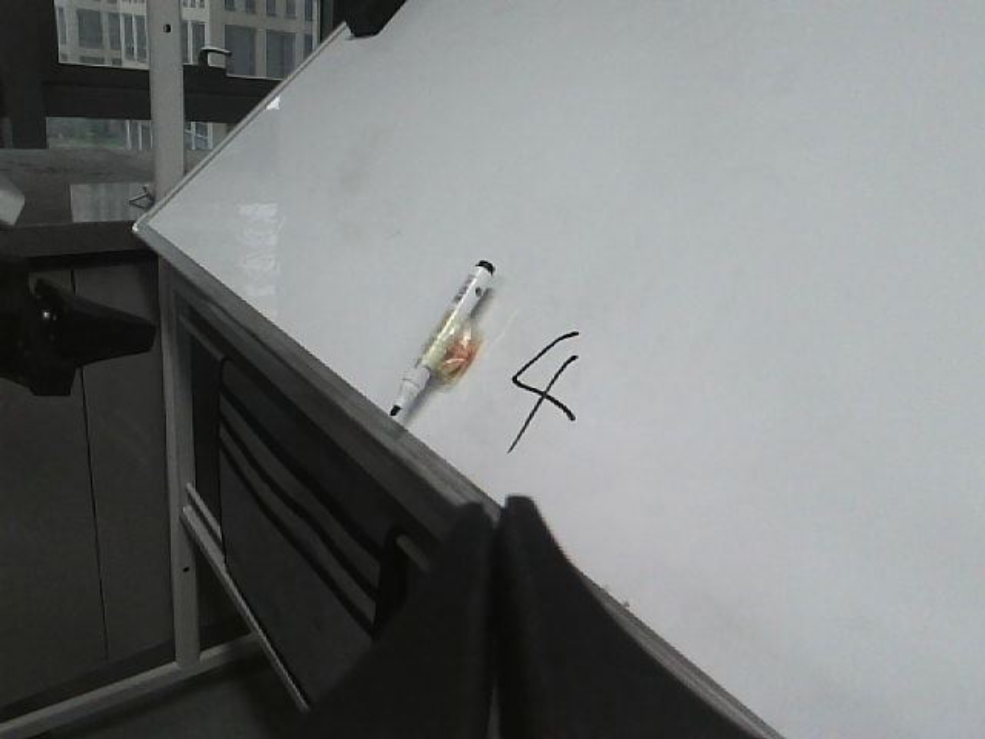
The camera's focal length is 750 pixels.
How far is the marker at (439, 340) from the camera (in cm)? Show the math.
Actual size ≈ 13.0 cm
Endpoints: (392, 416), (489, 263)
Size in pixels = √((489 − 392)² + (416 − 263)²) = 181 px
Distance from the camera = focal length × actual size / size in pixels = 750 × 13.0 / 181 = 53.9 cm
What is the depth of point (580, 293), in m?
0.505
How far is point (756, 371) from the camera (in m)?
0.406
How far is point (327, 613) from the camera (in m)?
0.744
